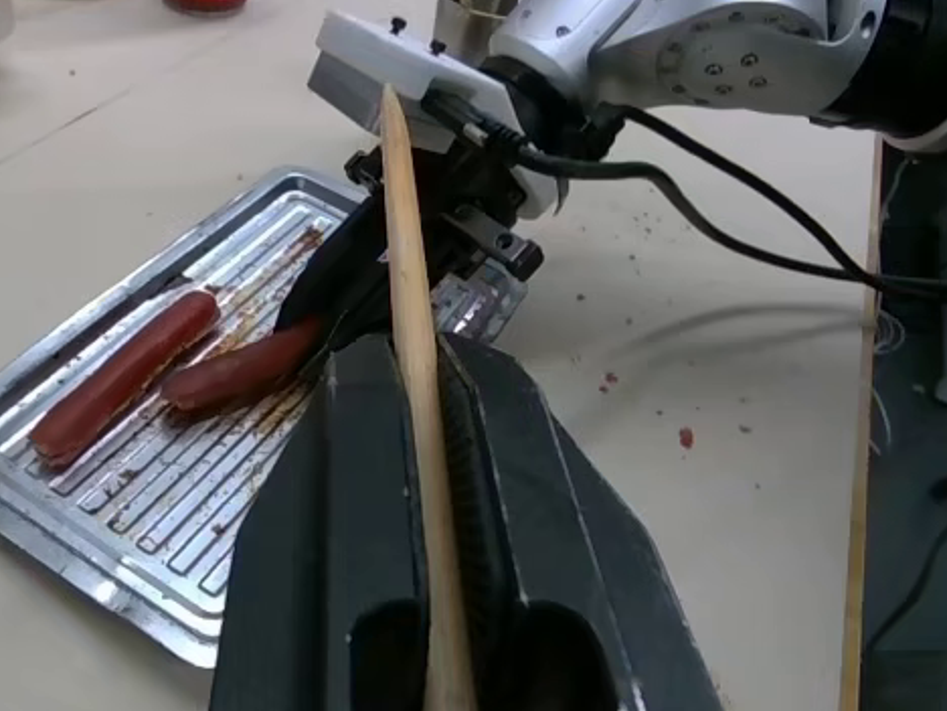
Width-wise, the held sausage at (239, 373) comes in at 2.1 cm.
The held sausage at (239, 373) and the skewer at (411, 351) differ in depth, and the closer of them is the skewer.
